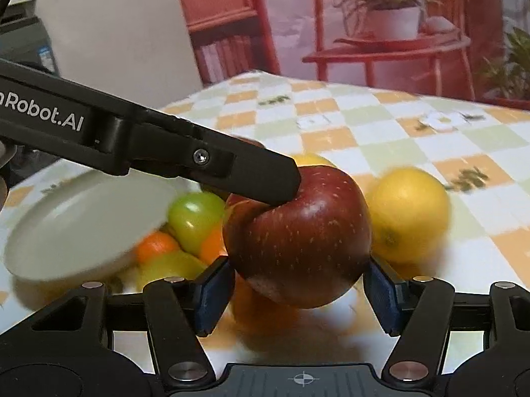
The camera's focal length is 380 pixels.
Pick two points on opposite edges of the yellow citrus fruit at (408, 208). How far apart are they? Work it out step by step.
Physical size: about 5.6 cm
Edge pixels: (404, 167), (414, 262)
Size in pixels = sqrt((414 - 404)^2 + (262 - 167)^2) = 96 px
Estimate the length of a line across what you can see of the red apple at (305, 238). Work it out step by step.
Physical size: about 5.2 cm
Edge pixels: (234, 267), (368, 213)
Size in pixels = sqrt((368 - 234)^2 + (267 - 213)^2) = 144 px
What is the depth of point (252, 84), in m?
0.66
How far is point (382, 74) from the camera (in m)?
0.97
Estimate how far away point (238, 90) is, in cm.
64.2
